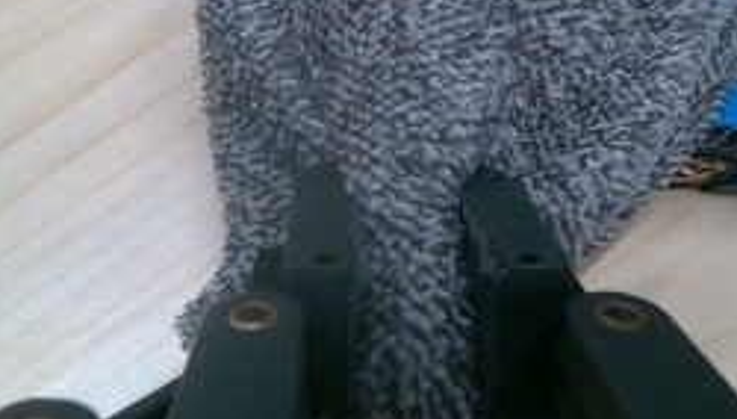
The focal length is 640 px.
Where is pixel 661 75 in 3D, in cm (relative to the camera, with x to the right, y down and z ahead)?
(4.9, -2.3, 10.8)

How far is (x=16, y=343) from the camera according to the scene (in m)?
0.12

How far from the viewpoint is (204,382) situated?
61 mm

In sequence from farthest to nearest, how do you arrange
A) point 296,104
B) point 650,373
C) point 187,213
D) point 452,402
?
point 187,213, point 296,104, point 452,402, point 650,373

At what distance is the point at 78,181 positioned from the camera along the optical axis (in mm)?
133

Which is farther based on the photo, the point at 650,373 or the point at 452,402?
the point at 452,402

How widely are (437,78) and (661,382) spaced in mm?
57

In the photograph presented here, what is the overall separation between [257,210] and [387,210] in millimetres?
20

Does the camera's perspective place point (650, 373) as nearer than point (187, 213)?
Yes

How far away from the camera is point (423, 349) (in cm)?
8.7

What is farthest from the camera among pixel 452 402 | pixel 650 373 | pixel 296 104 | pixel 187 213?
pixel 187 213

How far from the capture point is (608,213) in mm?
100

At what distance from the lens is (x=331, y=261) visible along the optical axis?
0.254 ft

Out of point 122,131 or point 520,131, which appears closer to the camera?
point 520,131

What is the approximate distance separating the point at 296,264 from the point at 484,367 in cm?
2.7

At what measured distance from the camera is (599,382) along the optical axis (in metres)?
0.06

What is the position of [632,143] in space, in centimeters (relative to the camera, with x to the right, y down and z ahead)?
(4.2, -1.1, 10.3)

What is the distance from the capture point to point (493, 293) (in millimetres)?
76

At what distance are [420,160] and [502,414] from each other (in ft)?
0.12

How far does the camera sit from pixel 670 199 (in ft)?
0.49

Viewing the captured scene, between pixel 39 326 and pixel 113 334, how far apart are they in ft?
0.05

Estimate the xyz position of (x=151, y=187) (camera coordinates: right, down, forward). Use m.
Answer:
(-0.047, -0.005, 0.135)
